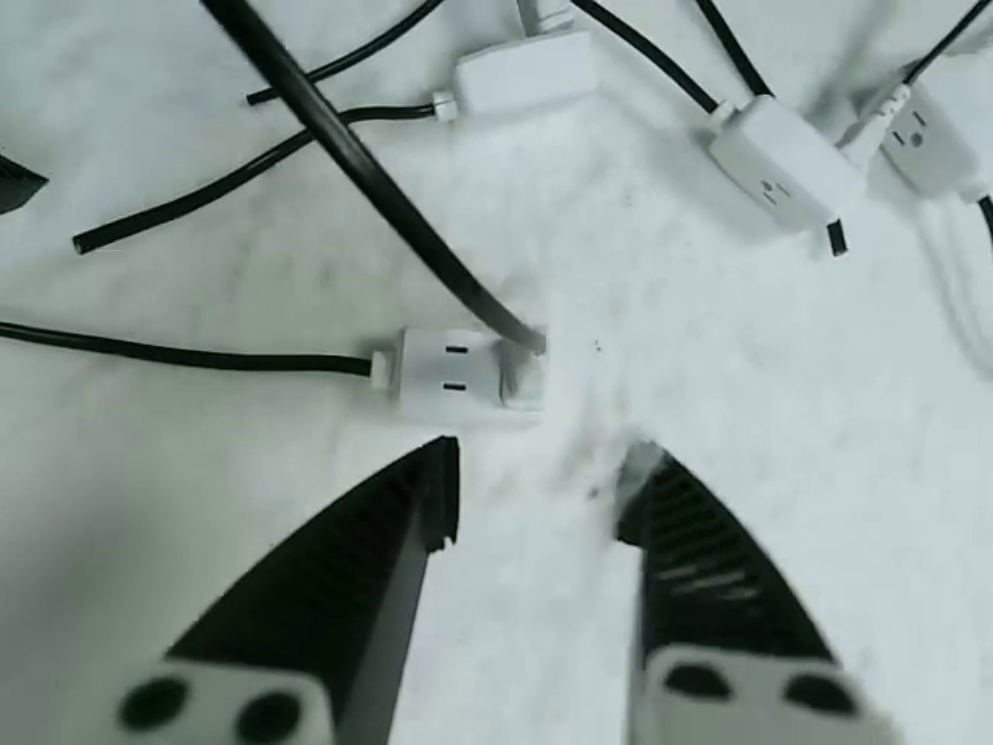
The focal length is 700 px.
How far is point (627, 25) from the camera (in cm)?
26.9
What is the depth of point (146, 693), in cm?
7.3
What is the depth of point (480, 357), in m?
0.231
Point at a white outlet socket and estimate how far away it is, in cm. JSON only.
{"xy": [446, 374], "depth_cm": 22.8}
